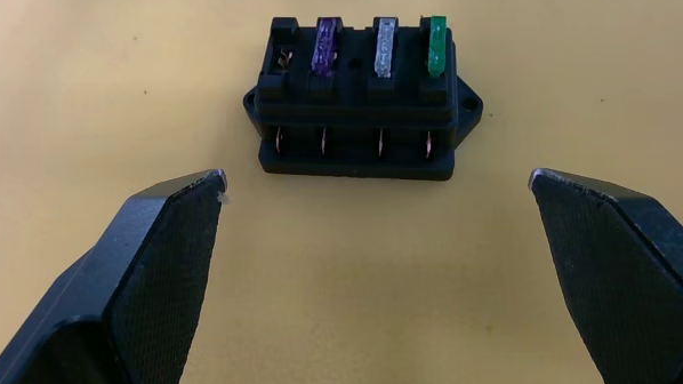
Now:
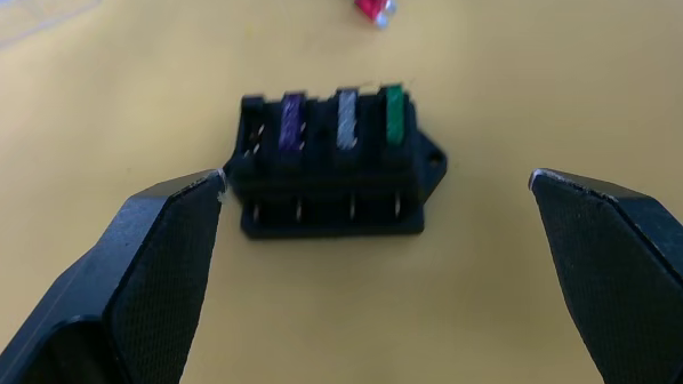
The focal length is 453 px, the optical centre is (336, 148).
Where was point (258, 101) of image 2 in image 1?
[290, 23]
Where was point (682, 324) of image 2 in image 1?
on the gripper
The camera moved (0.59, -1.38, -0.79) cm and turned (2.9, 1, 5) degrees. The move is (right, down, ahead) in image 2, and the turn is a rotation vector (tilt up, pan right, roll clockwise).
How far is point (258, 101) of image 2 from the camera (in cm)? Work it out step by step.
Match in image 1: (290, 23)
Lens distortion: small
Without the rotation = (290, 23) rotated by (-2.9, -1, -5) degrees = (273, 52)
Disparity in y = 52 - 101 = -49 px
Pixels from centre = 52 - 148 = -96 px
Depth = (focal length * move down - pixels from centre * move ahead) / disparity = (453 * (-1.38) - (-96) * (-0.79)) / (-49) = (-625.14 - 75.84) / (-49) = -700.98 / (-49) = 14.3 cm
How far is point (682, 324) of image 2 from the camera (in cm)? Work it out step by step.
Match in image 1: it moves with the camera, so can't triangulate
Depth by eye ≈ 5.9 cm
